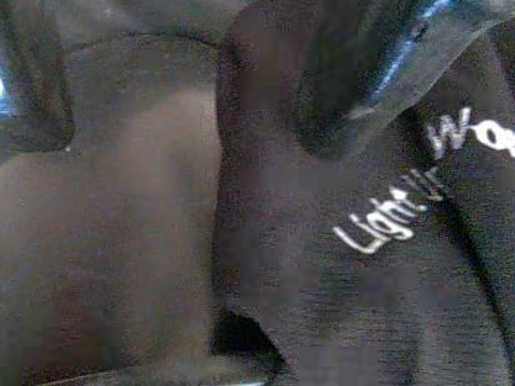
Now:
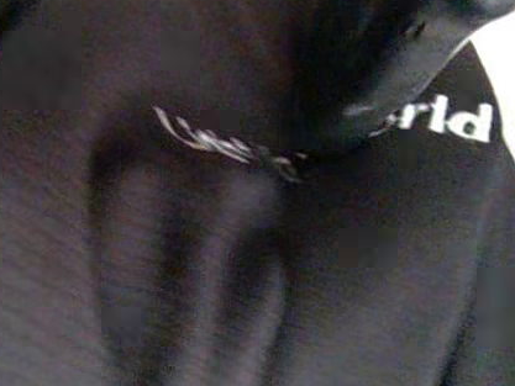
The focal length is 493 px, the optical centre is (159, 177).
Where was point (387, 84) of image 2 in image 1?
on the gripper
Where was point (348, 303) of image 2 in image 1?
out of view
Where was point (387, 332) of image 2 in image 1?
out of view
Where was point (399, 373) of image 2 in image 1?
out of view
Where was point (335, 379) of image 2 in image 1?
out of view
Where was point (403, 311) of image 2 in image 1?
out of view
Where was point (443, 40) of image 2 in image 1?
on the gripper
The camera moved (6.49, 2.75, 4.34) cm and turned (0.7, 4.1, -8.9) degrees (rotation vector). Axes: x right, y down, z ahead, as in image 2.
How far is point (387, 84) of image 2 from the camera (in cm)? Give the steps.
In image 1: it moves with the camera, so can't triangulate
Estimated depth ≈ 7.3 cm
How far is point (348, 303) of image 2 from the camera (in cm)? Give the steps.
In image 1: out of view, so can't triangulate
Estimated depth ≈ 7.4 cm
